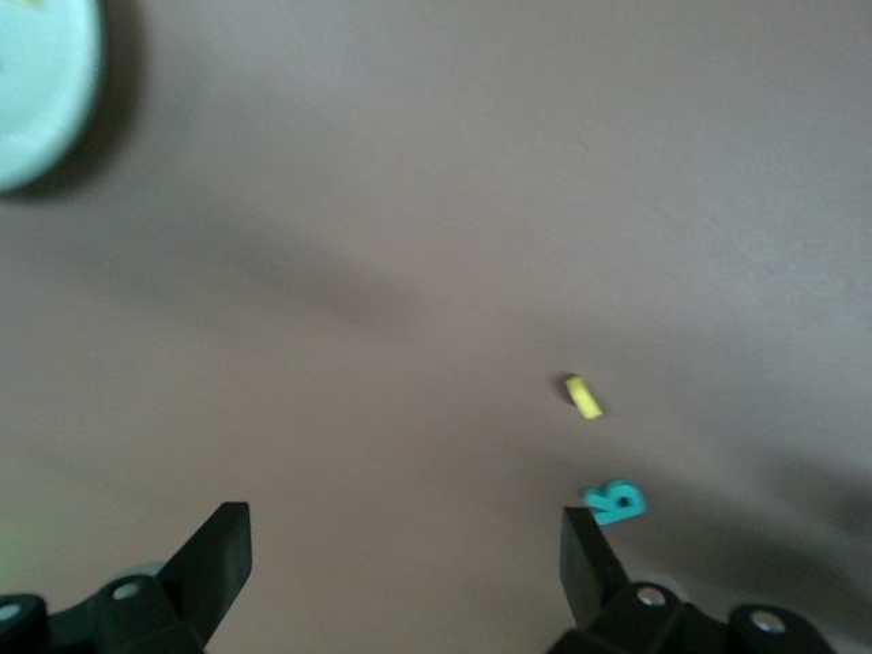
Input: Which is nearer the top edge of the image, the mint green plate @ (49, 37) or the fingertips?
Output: The mint green plate @ (49, 37).
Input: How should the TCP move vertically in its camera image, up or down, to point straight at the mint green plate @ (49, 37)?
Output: Up.
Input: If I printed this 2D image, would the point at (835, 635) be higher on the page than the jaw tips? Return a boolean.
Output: False.
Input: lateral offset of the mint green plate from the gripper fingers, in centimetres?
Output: Left 21.3 cm.
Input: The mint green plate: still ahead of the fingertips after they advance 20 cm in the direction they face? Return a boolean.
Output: False
